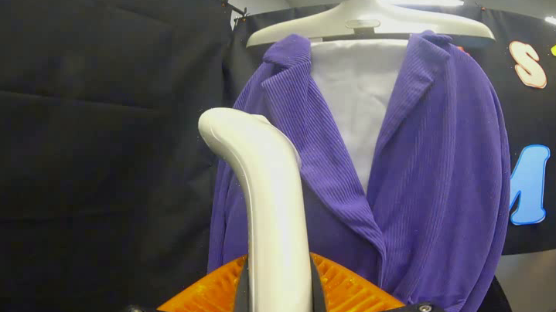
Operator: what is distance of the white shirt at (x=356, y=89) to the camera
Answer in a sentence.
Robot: From the lens, the white shirt at (x=356, y=89) is about 27.8 cm away.
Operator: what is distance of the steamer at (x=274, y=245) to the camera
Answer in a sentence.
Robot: From the lens, the steamer at (x=274, y=245) is about 11.4 cm away.
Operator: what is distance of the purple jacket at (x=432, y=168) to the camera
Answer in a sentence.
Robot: From the lens, the purple jacket at (x=432, y=168) is about 22.0 cm away.
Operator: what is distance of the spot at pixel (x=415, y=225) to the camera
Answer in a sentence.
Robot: From the lens, the spot at pixel (x=415, y=225) is about 21.7 cm away.
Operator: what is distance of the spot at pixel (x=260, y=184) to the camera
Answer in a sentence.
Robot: From the lens, the spot at pixel (x=260, y=184) is about 13.4 cm away.
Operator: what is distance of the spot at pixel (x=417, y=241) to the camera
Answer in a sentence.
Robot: From the lens, the spot at pixel (x=417, y=241) is about 21.2 cm away.
